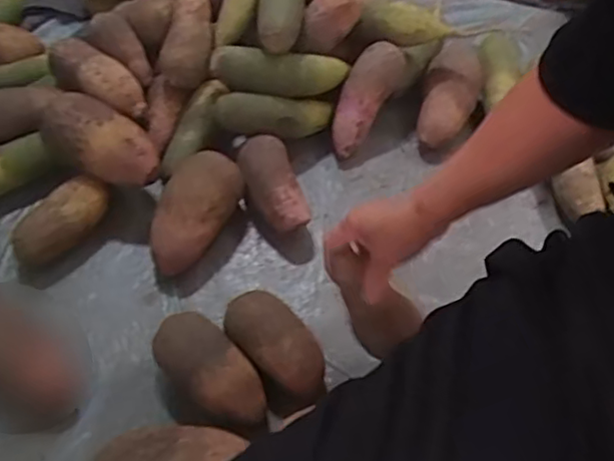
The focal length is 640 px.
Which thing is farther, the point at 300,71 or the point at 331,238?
the point at 300,71

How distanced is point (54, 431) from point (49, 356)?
0.272ft

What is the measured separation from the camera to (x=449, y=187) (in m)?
0.508

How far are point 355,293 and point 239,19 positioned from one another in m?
0.471

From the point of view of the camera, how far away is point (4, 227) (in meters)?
0.828

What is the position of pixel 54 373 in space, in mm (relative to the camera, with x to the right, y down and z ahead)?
(-274, 155, 692)

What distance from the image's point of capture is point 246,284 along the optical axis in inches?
31.06

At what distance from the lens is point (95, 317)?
744mm

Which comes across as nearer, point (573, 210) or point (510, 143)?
point (510, 143)

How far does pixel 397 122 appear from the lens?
39.96 inches

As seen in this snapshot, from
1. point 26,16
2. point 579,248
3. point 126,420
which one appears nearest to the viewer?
point 579,248

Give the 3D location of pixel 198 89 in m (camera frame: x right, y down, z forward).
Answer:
(-0.151, -0.196, 0.890)

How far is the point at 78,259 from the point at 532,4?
2.964ft

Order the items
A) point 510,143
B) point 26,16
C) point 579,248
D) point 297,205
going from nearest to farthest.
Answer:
point 579,248, point 510,143, point 297,205, point 26,16

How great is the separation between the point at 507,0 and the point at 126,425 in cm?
97.3

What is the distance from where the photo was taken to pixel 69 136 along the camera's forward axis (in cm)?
79.0

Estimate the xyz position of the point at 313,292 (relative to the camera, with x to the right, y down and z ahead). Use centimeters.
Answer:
(0.7, 7.6, 78.2)

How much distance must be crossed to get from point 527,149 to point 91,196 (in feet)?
1.785

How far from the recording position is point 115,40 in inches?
34.76

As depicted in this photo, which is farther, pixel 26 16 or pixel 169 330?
pixel 26 16

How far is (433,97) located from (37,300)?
58.7 centimetres

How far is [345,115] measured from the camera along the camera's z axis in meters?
0.889

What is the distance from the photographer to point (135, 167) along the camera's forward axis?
2.588ft
